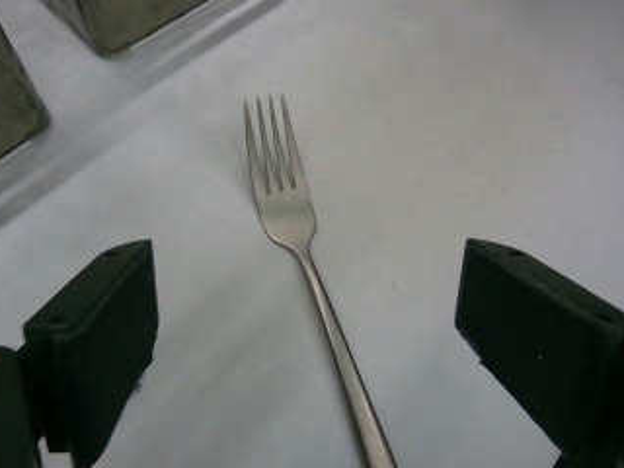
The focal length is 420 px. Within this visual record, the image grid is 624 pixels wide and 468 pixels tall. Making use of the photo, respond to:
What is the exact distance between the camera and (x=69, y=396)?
0.06 m

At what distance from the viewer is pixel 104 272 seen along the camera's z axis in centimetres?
7.7

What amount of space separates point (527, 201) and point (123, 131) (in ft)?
0.63

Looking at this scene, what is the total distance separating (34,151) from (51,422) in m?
0.15

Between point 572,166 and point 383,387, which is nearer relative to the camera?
point 383,387

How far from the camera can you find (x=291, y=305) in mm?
169

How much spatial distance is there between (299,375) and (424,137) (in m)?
0.13

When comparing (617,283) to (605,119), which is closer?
(617,283)

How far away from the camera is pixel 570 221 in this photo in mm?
212

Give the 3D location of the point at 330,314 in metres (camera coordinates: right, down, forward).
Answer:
(0.007, 0.032, 0.169)

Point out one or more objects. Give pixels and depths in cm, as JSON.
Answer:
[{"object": "fork", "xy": [291, 209], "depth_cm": 18.4}]

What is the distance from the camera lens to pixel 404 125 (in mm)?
214

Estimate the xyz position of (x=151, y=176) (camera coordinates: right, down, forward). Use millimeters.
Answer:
(-69, -25, 177)

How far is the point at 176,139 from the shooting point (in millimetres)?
186

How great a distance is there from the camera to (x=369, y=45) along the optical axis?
0.23 m

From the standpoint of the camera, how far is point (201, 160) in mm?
184

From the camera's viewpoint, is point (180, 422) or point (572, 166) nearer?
point (180, 422)

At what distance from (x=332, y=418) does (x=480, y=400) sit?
6.0cm
